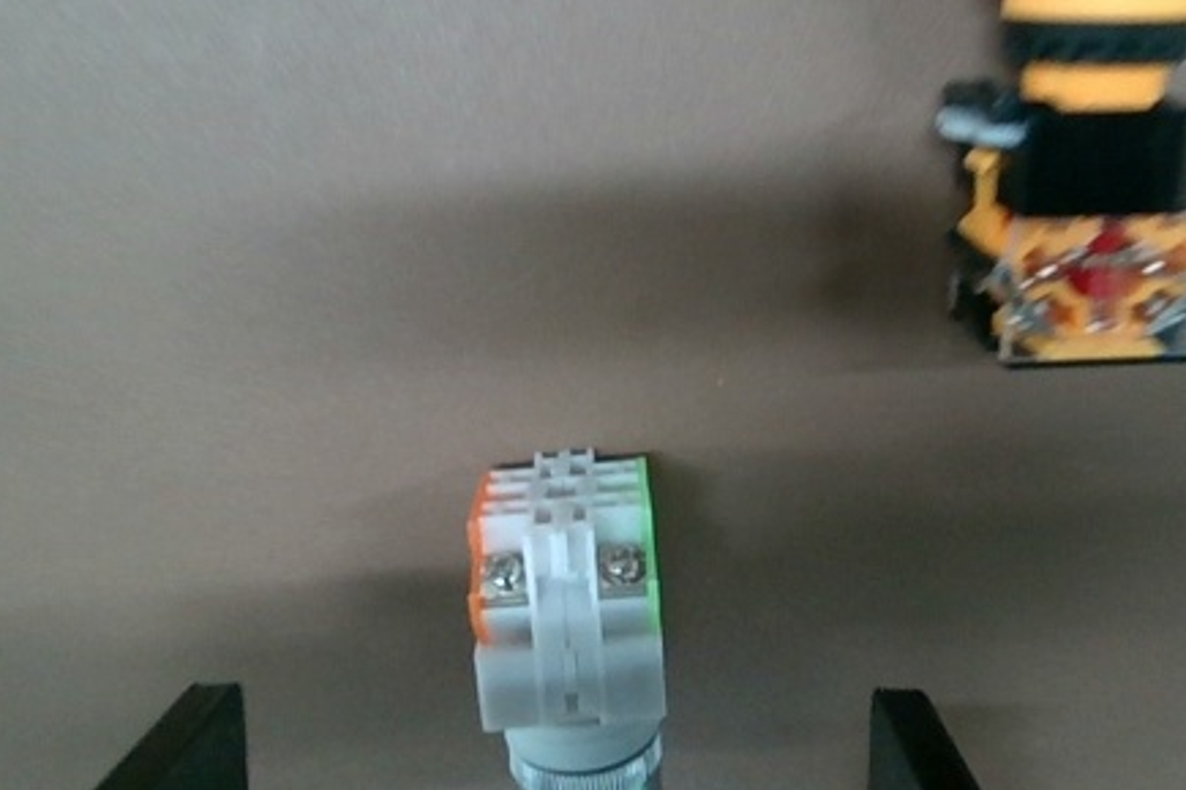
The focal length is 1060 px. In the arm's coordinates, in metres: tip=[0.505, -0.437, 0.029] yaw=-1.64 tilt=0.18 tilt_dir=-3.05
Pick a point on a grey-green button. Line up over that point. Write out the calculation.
Grey-green button: pixel (565, 641)
Going straight down, the gripper lands at: (561, 710)
Error right in the image ~ 0.001 m
Error up in the image ~ 0.012 m
Image right, in the arm's axes = (cos(yaw), sin(yaw)) = (cos(-1.64), sin(-1.64)) = (-0.069, -0.998)
Image up, in the arm's axes = (-sin(yaw), cos(yaw)) = (0.998, -0.069)
Move = error right * image right + error up * image up = 0.001 * (-0.069, -0.998) + 0.012 * (0.998, -0.069) = (0.012, -0.002) m
Target = tip + move = (0.505, -0.437) + (0.012, -0.002) = (0.517, -0.439) m
Distance to move = sqrt(0.012**2 + (-0.002)**2) = 0.012 m
Already lined up (within 0.02 m)? 0.012 < 0.02, so yes
